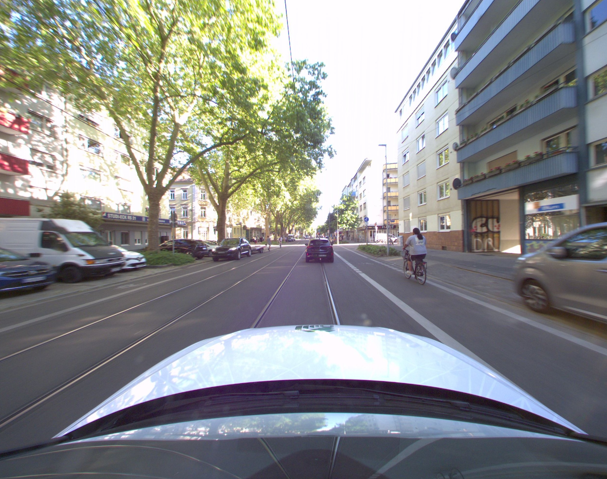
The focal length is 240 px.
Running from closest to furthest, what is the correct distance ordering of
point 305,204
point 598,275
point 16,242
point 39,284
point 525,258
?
point 598,275 → point 525,258 → point 39,284 → point 16,242 → point 305,204

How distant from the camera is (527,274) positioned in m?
4.95

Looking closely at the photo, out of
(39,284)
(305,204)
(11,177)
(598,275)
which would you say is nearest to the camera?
(598,275)

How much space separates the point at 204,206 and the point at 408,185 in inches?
1510

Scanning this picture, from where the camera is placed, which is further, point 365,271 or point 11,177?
point 11,177

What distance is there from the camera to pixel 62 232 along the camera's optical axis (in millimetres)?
9724

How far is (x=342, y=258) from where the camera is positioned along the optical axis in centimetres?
1704

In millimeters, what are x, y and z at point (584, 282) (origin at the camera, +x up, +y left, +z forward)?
(-717, -4729, 3842)

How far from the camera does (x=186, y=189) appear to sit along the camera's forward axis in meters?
46.9

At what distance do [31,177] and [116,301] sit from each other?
20586 mm

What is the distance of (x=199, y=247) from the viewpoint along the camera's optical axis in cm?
1798

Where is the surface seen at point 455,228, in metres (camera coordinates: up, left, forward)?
(0.87, -11.87, 18.11)

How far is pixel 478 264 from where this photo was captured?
10865 mm

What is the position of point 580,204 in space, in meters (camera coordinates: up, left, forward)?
(1.42, -11.23, 9.19)

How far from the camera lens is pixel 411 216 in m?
26.3

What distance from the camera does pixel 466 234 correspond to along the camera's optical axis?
16.7 m

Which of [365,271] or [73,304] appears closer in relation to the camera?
[73,304]

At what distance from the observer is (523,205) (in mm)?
12043

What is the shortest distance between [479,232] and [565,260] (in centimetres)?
1457

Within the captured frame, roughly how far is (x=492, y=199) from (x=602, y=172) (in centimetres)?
802

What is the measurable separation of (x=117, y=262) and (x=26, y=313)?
5.26m

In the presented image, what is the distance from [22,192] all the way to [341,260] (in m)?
23.4

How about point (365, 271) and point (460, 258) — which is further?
point (460, 258)
